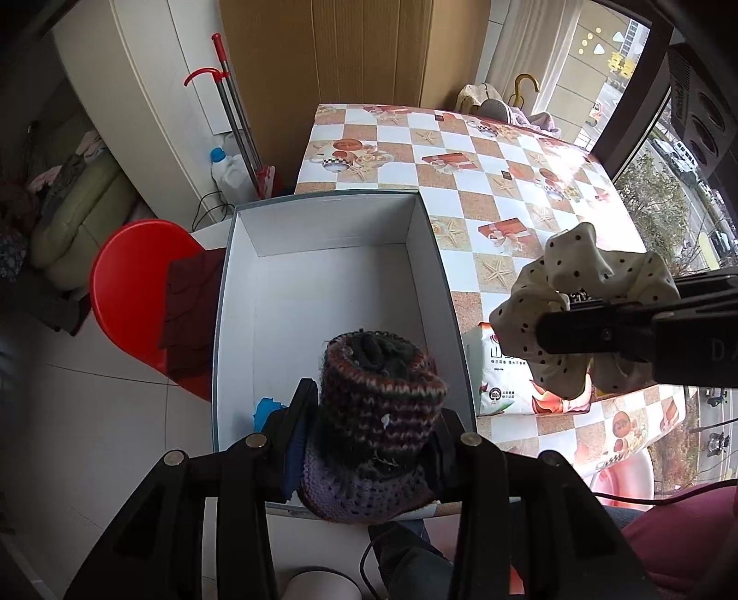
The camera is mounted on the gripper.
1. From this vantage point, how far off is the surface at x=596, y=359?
about 90 millimetres
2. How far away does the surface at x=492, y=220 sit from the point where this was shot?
about 393 millimetres
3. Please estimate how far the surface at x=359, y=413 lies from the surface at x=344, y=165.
about 453 millimetres
